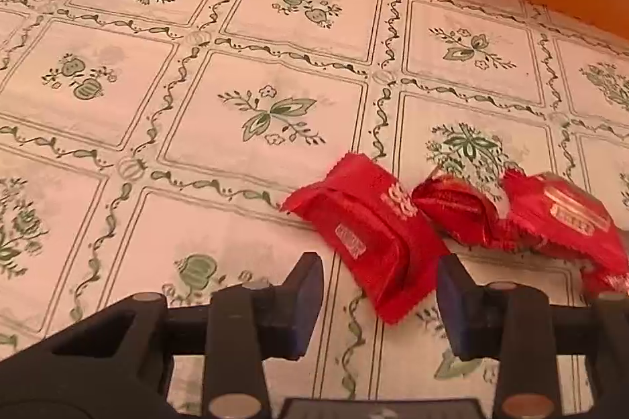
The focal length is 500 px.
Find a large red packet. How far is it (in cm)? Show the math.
Location: (375, 232)
Opposite edges: (324, 177), (428, 294)
Apparent size = sqrt((428 - 324)^2 + (294 - 177)^2) = 157 px
Real size ≈ 5.9 cm
Distance from the camera = focal length * real size / apparent size = 500 * 5.9 / 157 = 18.8 cm
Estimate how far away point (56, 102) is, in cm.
20.2
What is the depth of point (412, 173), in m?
0.225
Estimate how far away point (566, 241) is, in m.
0.171
